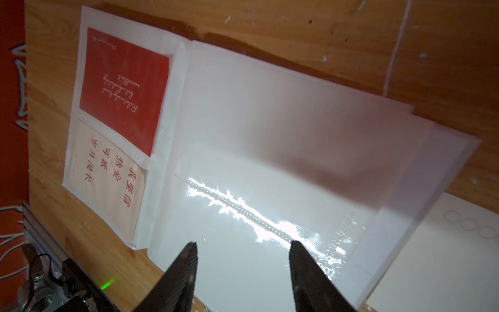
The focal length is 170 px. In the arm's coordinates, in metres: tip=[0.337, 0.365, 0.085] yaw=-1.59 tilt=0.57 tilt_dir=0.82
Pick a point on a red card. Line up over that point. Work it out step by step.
Red card: at (125, 78)
Going straight down, the gripper lands at: (275, 210)
Error right in the picture: about -0.164 m
Error up in the picture: about 0.115 m
Picture right, in the arm's axes = (cos(yaw), sin(yaw)) = (cos(-1.59), sin(-1.59)) = (-0.019, -1.000)
Picture up, in the arm's axes = (-sin(yaw), cos(yaw)) = (1.000, -0.019)
Move = error right * picture right + error up * picture up = -0.164 * (-0.019, -1.000) + 0.115 * (1.000, -0.019) = (0.118, 0.162) m
Target = tip + move = (0.337, 0.365) + (0.118, 0.162) = (0.455, 0.527) m
Length of the move = sqrt(0.118^2 + 0.162^2) = 0.200 m
Lined up before moving (within 0.02 m)? 0.200 >= 0.02, so no
